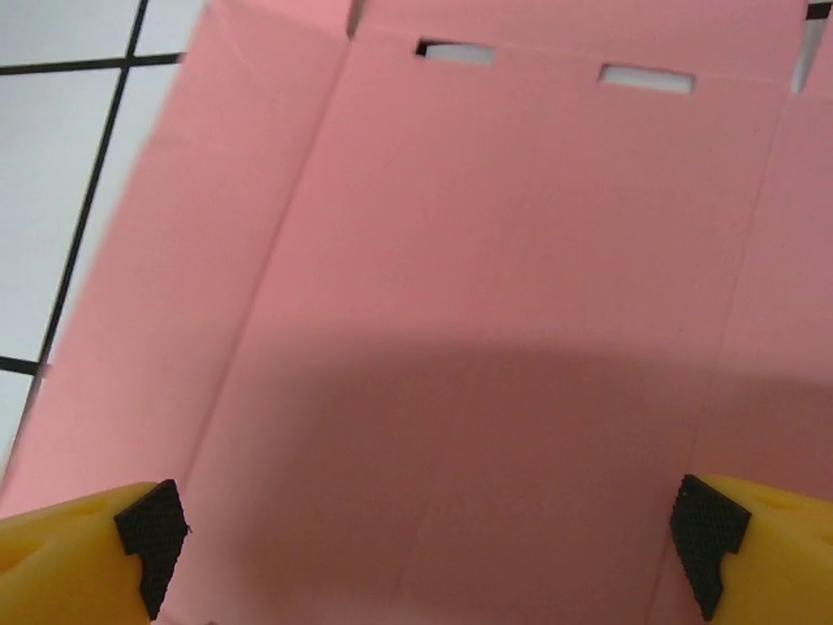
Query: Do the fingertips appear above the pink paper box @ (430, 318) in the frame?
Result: No
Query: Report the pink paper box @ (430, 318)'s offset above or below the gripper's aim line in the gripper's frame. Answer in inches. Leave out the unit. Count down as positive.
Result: -0.8
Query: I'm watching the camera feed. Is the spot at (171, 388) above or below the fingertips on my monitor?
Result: Above
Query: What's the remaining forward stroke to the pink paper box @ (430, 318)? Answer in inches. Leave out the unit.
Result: 1.4
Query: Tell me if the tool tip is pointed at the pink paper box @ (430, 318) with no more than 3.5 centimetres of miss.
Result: Yes
